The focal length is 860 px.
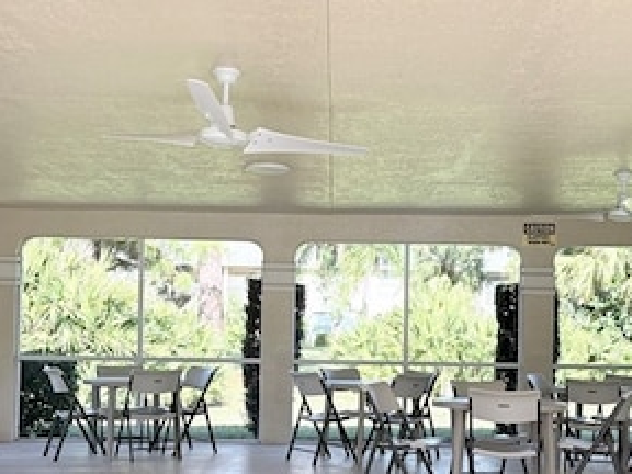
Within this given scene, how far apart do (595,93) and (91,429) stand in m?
6.04

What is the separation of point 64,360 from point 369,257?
3454 millimetres

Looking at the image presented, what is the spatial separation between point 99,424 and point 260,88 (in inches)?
228

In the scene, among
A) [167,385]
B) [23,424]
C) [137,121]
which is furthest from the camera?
[23,424]

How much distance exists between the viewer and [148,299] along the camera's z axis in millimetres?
9283

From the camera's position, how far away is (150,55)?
12.5ft

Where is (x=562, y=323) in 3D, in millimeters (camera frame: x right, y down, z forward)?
(2685, 951, 9249)

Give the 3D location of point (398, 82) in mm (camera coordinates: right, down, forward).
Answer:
(393, -729, 4177)

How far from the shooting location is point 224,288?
30.5 feet

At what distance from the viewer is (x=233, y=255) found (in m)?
9.33

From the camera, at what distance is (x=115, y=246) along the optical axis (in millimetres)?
9233

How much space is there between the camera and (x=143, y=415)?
7758 mm

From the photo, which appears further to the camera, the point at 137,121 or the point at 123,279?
the point at 123,279

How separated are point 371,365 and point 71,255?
11.3 feet

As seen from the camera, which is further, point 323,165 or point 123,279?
point 123,279

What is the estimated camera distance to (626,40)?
3510 mm

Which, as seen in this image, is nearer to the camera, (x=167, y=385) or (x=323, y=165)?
(x=323, y=165)

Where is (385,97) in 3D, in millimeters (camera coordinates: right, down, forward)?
(353, -701, 4458)

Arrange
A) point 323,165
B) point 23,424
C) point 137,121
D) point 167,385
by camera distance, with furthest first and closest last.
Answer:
point 23,424
point 167,385
point 323,165
point 137,121

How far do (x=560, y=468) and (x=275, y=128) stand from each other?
11.4 ft

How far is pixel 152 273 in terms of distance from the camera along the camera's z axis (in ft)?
30.5

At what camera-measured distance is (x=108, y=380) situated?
760 cm

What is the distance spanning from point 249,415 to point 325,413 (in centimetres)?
150
